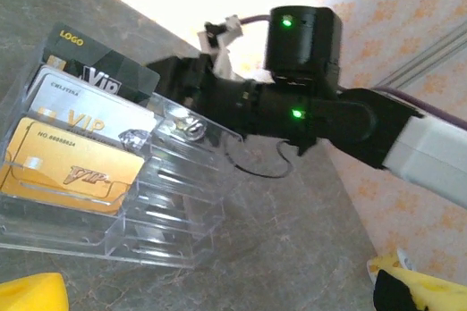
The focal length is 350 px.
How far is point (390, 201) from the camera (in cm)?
80.4
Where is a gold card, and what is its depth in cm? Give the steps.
Location: (54, 165)
Edge pixels: (6, 152), (124, 193)
Apparent size = √((124 - 6)² + (193 - 152)²) = 125 px
Physical size ≈ 8.9 cm
Distance from the camera = focal length × physical size / apparent size = 350 × 8.9 / 125 = 24.9 cm
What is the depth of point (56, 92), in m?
0.226
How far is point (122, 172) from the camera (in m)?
0.269
